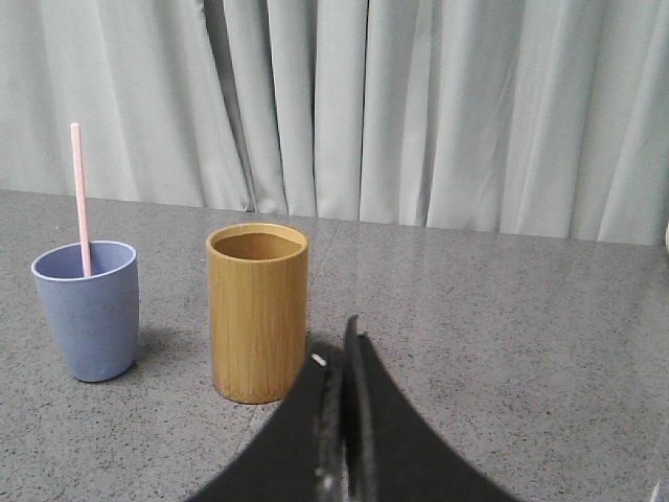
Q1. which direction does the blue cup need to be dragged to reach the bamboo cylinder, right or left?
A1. right

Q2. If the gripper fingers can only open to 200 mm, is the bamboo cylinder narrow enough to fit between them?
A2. yes

